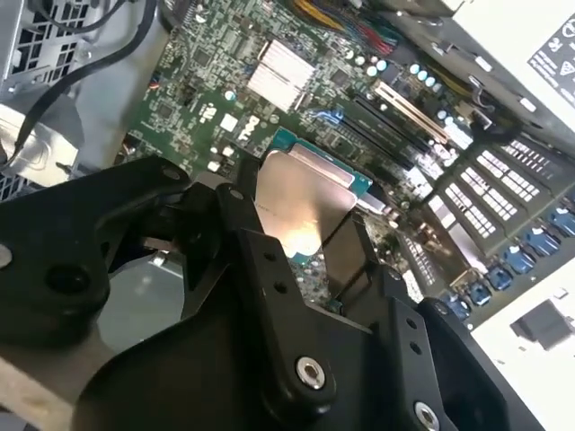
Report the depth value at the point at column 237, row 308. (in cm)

7.8 centimeters

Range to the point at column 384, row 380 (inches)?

3.0 inches

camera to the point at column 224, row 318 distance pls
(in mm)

75 millimeters

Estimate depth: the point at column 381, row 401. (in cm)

7.1 centimeters

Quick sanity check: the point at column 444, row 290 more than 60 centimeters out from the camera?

no

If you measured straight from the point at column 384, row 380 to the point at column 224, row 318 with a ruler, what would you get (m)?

0.036 meters

